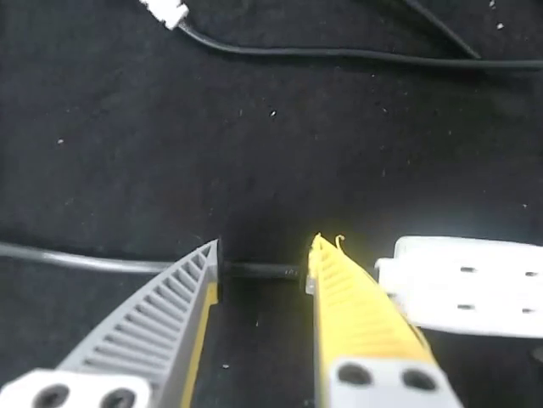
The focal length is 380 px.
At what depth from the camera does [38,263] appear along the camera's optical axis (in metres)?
0.135

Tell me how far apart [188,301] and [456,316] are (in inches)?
3.39

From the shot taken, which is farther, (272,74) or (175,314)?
(272,74)

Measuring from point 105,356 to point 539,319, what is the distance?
0.420ft

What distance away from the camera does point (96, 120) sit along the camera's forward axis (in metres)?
0.137

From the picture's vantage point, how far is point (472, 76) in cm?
14.5

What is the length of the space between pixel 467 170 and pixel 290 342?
0.297 ft

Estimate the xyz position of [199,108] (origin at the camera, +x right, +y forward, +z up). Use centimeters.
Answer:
(-2.2, 13.9, 3.2)

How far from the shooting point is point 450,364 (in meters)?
0.143

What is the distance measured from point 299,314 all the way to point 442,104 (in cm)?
9.3

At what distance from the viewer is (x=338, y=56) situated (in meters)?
0.142

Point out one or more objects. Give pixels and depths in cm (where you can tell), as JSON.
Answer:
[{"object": "black cable", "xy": [264, 270]}, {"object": "black table", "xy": [170, 152], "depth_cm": 13.8}]

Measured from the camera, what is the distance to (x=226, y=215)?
0.139 m

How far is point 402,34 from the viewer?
0.143 m

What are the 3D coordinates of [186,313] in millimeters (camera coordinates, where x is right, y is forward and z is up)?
(-17, 89, -27)

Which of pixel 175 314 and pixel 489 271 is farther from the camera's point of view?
pixel 489 271

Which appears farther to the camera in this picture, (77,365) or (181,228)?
(181,228)

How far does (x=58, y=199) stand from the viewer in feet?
0.447
